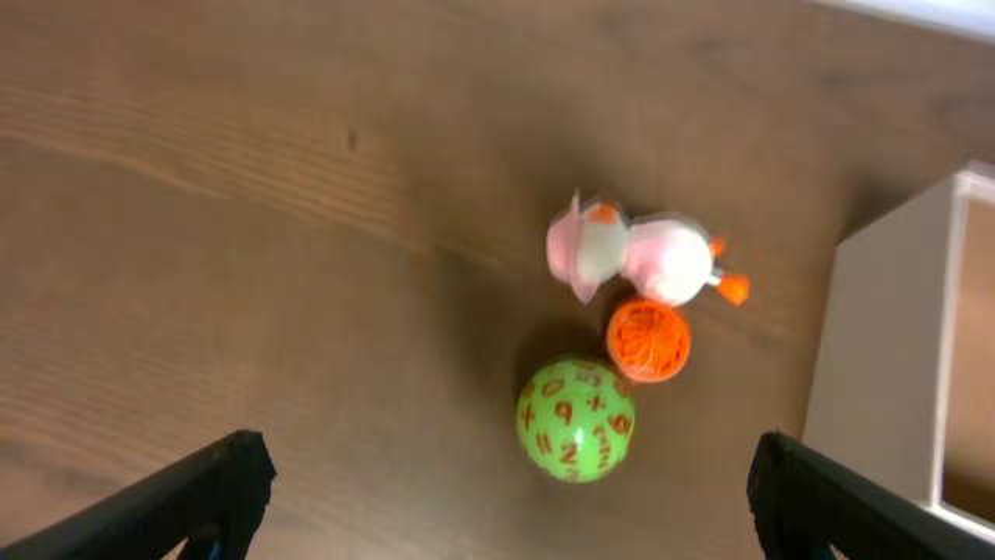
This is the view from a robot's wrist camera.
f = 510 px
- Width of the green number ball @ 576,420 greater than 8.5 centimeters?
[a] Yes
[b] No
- b
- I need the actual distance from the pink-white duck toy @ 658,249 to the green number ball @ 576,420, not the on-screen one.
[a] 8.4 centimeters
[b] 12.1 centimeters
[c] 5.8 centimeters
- b
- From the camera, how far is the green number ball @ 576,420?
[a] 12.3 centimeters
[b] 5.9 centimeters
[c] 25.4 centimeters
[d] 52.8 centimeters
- c
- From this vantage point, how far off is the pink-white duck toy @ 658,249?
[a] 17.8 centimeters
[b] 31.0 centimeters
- b
